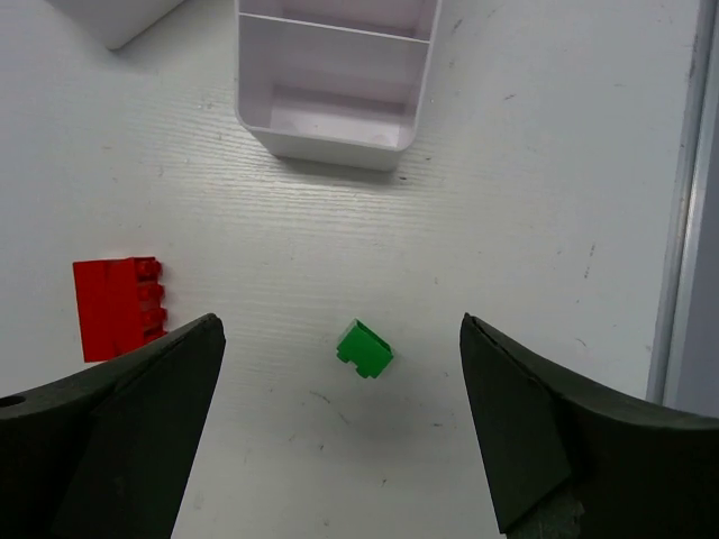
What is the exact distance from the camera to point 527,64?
0.298m

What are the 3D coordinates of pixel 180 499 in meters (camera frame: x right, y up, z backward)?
(-0.048, -0.060, -0.116)

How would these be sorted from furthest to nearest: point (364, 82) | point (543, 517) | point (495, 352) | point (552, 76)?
point (552, 76) > point (364, 82) > point (495, 352) > point (543, 517)

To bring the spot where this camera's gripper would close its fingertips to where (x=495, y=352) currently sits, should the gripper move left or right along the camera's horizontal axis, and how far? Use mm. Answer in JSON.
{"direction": "right", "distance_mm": 41}

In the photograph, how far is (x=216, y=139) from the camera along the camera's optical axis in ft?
0.976

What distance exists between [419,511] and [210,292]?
0.216 m

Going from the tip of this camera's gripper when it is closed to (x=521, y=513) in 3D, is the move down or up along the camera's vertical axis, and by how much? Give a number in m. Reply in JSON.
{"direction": "down", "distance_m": 0.035}

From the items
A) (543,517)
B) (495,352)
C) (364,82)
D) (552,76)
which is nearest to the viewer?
(543,517)

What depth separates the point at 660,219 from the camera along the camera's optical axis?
0.306 meters

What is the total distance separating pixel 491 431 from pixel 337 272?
7.87 inches

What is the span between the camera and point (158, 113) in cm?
29.6

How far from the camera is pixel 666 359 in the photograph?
313 mm

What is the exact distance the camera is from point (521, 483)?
0.094 meters

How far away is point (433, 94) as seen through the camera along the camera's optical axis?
29.8 cm

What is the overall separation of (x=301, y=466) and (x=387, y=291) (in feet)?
0.455

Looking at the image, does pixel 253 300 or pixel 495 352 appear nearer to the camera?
pixel 495 352

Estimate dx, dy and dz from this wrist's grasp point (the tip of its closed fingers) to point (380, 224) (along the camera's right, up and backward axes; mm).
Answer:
(20, 52, -153)

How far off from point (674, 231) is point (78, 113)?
421 mm

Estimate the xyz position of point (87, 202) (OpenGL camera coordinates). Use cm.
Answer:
(-18.7, 5.0, -29.8)

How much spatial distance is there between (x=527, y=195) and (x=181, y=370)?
0.262m

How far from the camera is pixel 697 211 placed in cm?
30.8

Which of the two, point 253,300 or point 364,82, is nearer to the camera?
point 364,82

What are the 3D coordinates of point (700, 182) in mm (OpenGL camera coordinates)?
(241, 66, -308)

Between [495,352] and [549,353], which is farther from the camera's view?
[549,353]

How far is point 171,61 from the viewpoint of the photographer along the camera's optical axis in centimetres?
29.4

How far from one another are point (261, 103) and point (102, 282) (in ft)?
0.483

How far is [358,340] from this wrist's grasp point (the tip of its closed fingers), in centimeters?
13.2
